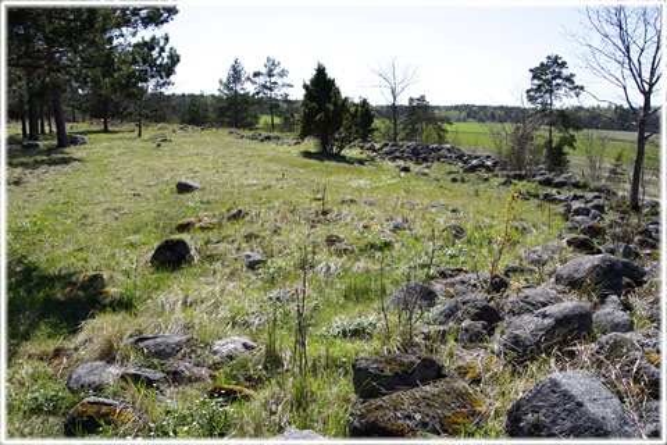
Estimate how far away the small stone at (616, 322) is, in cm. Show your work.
Endpoints: (592, 323), (633, 321)
True size ≈ 34.6 cm
Size in the image = √((633 - 592)² + (323 - 321)²) = 41 px
Focal length ≈ 400 px
Depth = focal length × true size / size in the image = 400 × 34.6 / 41 = 337.6 cm
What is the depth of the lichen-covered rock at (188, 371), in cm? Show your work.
Endpoints: (162, 371), (210, 371)
True size ≈ 37.7 cm
Size in the image = 210 - 162 = 48 px
Depth = focal length × true size / size in the image = 400 × 37.7 / 48 = 314.2 cm
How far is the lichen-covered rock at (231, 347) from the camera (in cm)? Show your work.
Endpoints: (212, 355), (252, 340)
True size ≈ 36.7 cm
Size in the image = √((252 - 212)² + (355 - 340)²) = 43 px
Depth = focal length × true size / size in the image = 400 × 36.7 / 43 = 341.4 cm
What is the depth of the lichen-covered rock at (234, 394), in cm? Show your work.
Endpoints: (207, 393), (256, 395)
True size ≈ 35.0 cm
Size in the image = √((256 - 207)² + (395 - 393)²) = 49 px
Depth = focal length × true size / size in the image = 400 × 35.0 / 49 = 285.7 cm
